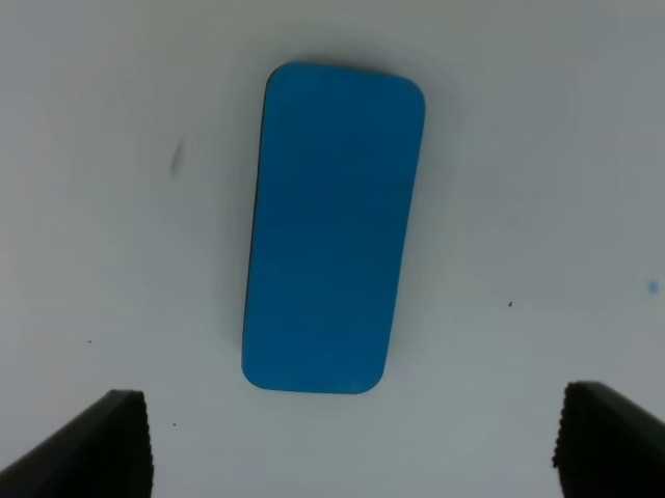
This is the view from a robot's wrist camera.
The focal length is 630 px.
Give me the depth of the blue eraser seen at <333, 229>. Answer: About 19.6 centimetres
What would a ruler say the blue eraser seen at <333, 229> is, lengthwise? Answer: About 10.5 centimetres
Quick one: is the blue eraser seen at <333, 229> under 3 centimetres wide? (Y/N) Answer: N
